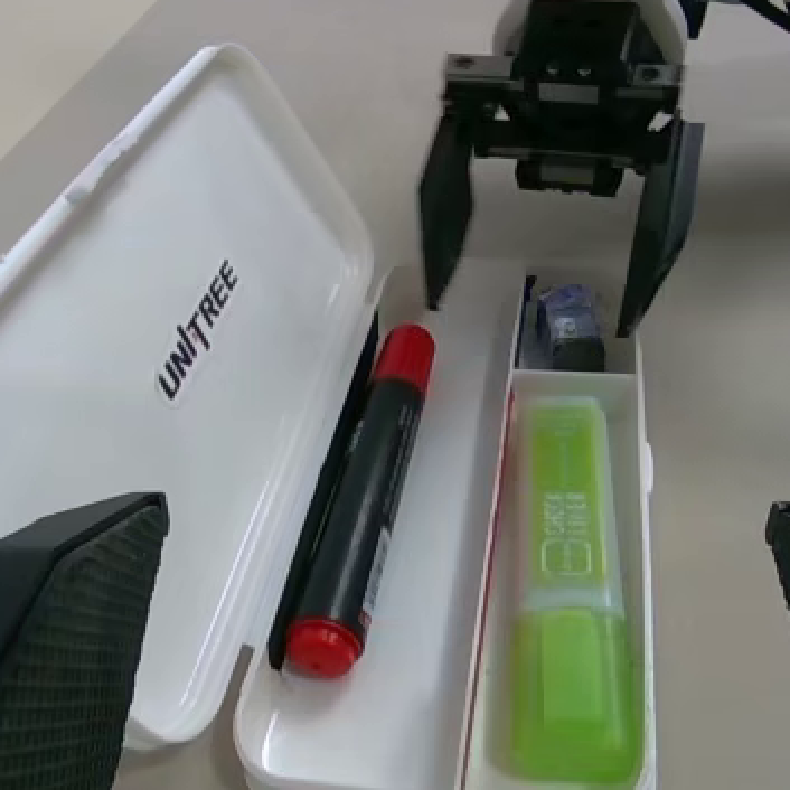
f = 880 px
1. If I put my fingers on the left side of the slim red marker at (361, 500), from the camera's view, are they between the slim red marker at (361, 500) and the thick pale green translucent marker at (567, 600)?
no
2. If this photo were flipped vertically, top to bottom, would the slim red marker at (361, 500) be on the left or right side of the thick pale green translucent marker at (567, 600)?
left
